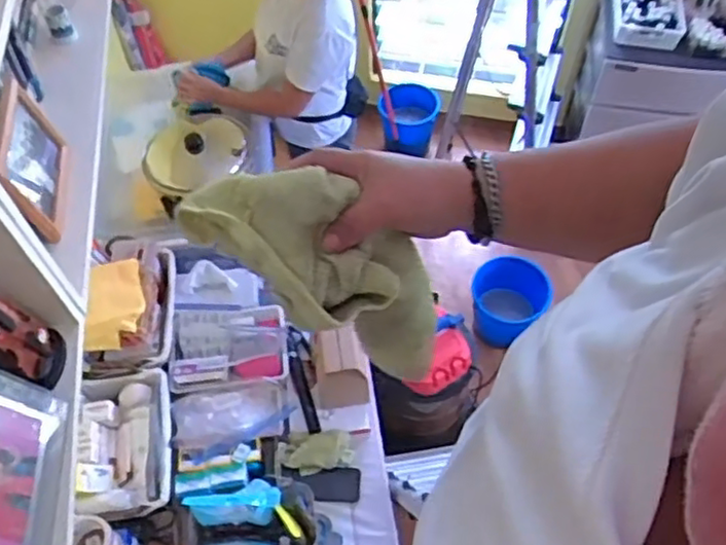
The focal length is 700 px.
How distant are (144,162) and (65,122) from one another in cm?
46.1

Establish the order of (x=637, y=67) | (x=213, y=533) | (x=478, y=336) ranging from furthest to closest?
1. (x=478, y=336)
2. (x=637, y=67)
3. (x=213, y=533)

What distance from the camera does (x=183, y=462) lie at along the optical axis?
5.124 feet

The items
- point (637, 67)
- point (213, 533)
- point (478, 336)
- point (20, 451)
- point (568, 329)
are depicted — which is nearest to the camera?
point (568, 329)

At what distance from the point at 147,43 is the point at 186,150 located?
1073 millimetres

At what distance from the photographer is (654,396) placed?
0.212 meters

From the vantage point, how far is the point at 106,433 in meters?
1.563

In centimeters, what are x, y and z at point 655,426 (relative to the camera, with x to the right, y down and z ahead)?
(8.7, 4.5, 20.7)

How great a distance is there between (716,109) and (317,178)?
23.4 centimetres

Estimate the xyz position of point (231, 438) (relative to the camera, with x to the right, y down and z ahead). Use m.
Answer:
(-0.299, 0.379, 1.598)

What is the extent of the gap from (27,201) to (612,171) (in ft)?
2.656

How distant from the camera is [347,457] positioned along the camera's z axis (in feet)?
5.335

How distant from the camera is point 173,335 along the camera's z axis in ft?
5.687

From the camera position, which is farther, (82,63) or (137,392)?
(137,392)

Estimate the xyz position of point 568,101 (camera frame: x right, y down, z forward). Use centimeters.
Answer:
(78.4, -65.5, 267.6)

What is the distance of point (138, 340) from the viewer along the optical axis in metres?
1.635

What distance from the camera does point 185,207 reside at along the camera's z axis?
47.1 cm

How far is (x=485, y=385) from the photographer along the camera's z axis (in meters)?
2.367

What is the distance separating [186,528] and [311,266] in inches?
48.17

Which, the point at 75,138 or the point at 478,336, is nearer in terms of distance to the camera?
the point at 75,138

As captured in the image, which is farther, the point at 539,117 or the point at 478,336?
the point at 478,336

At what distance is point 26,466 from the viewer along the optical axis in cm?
80.8

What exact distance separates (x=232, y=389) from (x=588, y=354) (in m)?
1.483
